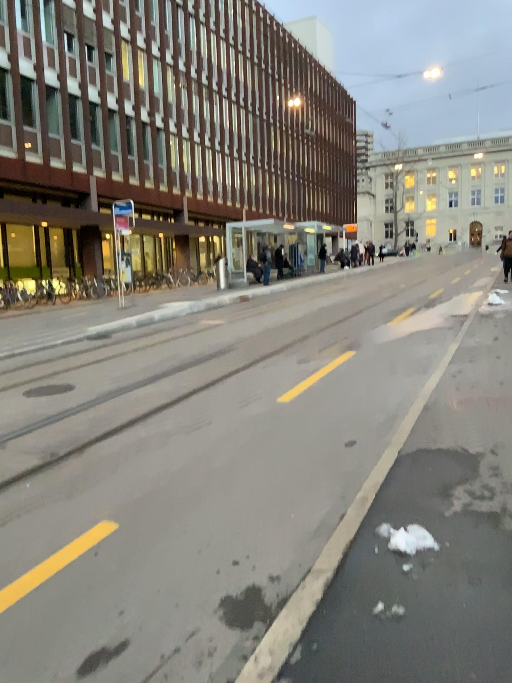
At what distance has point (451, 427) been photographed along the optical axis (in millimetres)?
4758

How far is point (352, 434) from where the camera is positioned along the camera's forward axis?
4.82 metres

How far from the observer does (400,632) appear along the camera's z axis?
2.23 meters

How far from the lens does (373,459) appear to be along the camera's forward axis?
4.29 metres

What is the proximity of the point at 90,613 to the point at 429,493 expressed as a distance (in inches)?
81.0

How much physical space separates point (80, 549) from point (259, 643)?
1.36 m

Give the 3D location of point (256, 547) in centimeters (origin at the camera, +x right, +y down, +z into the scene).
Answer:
(1, 120, 320)

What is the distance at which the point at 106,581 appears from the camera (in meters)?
2.95

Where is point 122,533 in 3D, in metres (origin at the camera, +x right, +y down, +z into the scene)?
(-0.81, 1.23, 3.49)

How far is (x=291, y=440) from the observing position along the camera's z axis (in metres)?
4.84

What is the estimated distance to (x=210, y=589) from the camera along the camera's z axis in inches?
110

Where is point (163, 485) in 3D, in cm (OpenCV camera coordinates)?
(-68, 111, 418)

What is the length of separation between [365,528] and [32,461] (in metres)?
2.85

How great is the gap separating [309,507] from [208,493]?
76 cm

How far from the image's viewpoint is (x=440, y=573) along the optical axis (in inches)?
104

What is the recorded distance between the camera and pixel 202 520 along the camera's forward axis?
359 centimetres
